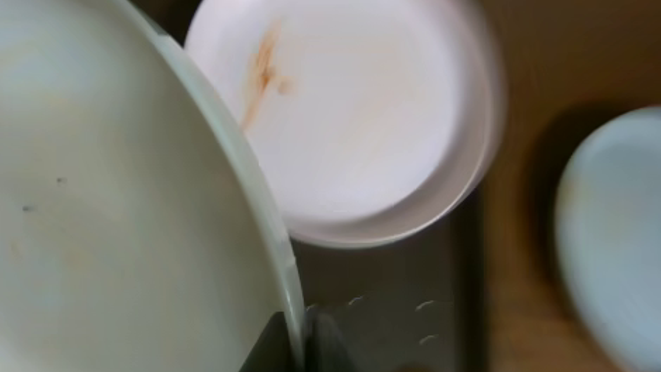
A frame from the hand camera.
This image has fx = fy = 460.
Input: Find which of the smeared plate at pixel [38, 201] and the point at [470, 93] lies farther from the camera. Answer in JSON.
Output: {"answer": "point at [470, 93]"}
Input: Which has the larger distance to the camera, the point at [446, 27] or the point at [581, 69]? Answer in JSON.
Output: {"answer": "point at [581, 69]"}
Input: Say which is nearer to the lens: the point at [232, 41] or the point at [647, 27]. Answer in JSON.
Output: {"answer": "point at [232, 41]"}
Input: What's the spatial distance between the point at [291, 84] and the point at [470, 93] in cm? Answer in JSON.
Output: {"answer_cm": 11.3}
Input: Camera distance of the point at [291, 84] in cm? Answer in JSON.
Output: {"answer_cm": 28.0}
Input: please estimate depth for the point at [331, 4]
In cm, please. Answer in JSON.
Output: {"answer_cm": 29.4}
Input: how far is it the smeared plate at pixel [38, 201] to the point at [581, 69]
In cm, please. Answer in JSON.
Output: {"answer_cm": 36.0}
